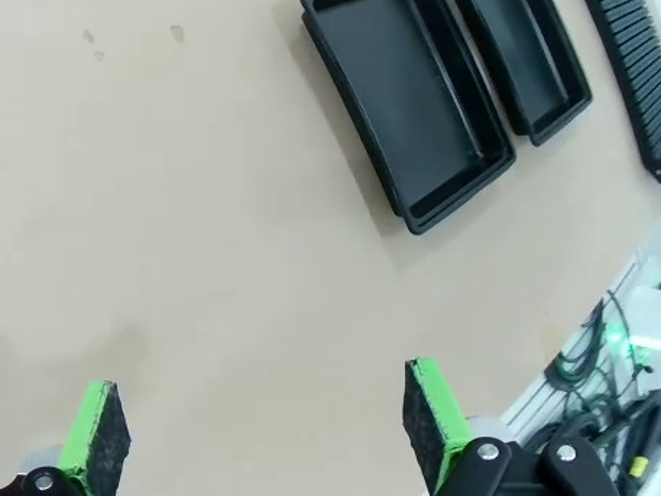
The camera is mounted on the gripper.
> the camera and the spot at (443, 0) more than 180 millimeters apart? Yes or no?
yes
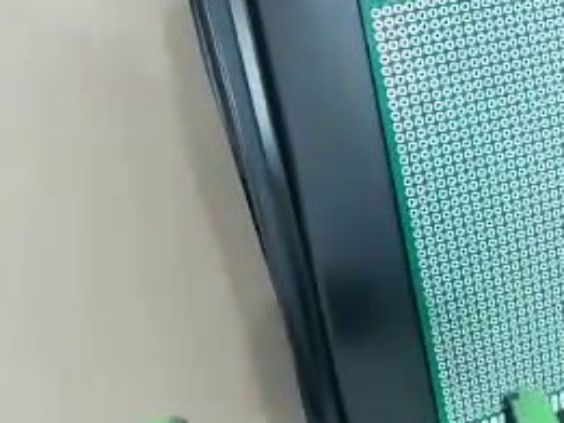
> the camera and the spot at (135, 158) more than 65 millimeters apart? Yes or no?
yes
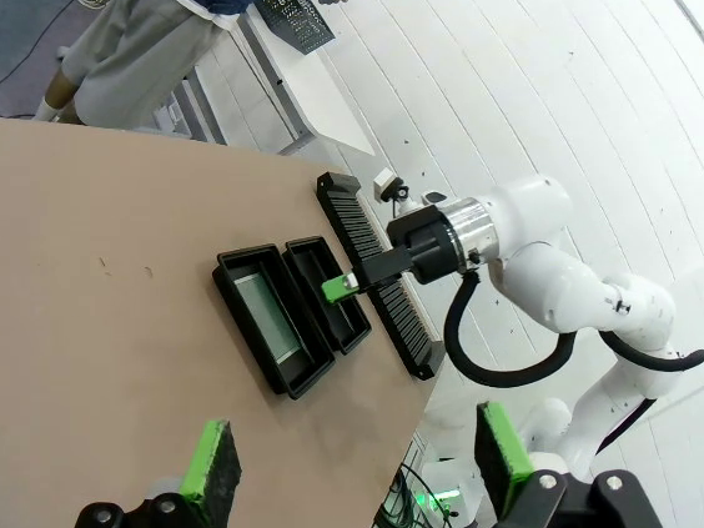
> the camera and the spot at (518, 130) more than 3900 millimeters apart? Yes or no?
no
